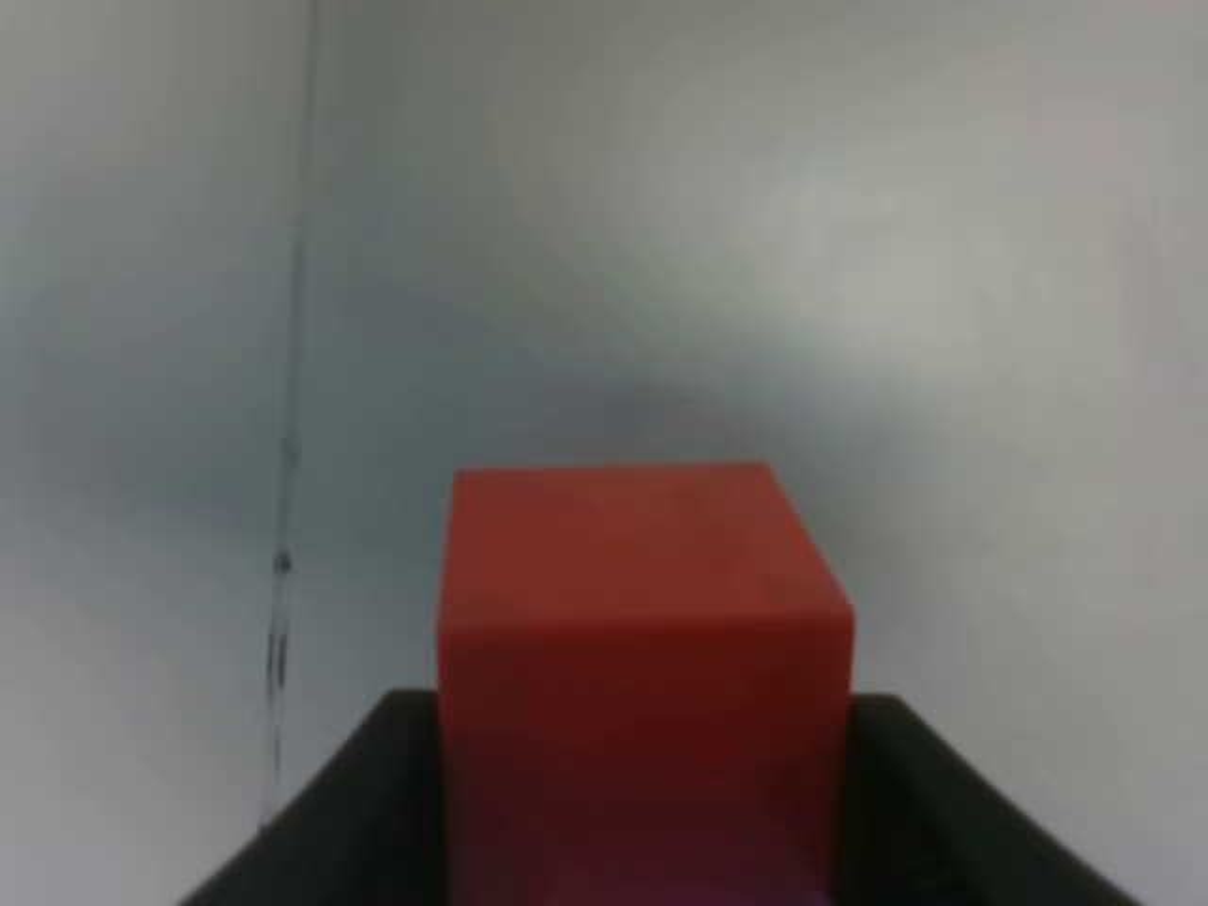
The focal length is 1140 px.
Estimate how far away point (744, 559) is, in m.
0.12
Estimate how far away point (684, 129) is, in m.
0.17
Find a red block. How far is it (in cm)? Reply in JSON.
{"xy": [648, 631], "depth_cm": 10.6}
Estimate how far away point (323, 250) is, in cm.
18.0
